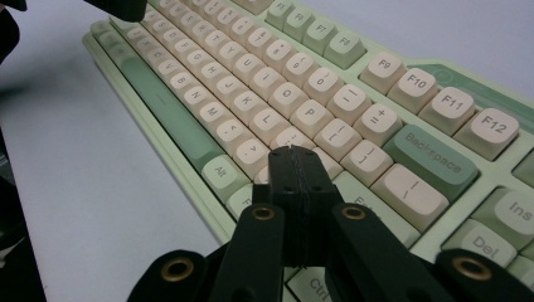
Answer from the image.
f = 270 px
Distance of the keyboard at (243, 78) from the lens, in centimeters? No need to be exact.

17

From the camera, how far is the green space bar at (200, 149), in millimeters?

150

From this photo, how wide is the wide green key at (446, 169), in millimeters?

17

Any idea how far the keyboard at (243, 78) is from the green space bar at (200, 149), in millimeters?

55

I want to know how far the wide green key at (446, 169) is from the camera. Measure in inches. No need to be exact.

5

